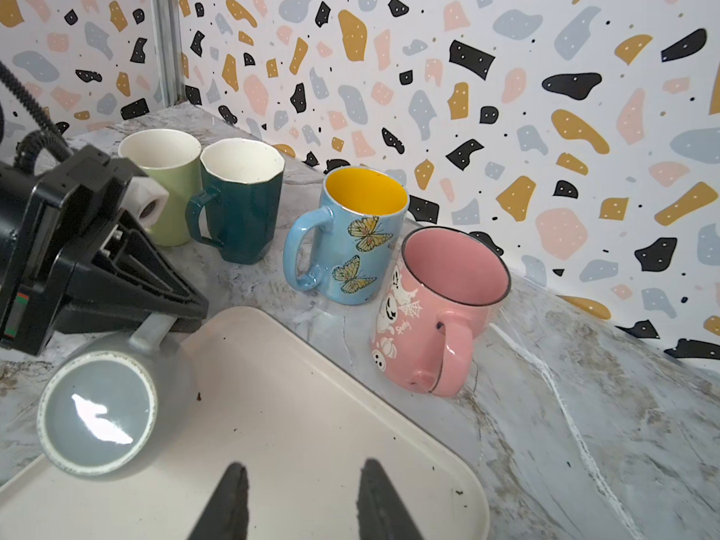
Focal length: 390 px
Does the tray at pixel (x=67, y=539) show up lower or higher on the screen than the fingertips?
Lower.
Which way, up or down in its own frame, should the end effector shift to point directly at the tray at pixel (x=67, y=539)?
Down.
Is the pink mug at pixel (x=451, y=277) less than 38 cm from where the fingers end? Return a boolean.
True
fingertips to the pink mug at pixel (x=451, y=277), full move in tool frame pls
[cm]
Right by 13.5 cm, down by 7.9 cm and forward by 23.7 cm.
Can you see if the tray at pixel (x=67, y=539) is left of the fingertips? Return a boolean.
True
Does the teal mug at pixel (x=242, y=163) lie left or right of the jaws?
Left.
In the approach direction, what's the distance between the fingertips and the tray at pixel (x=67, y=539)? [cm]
8.4 cm.
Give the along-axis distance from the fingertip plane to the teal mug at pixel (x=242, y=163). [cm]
36.5 cm.
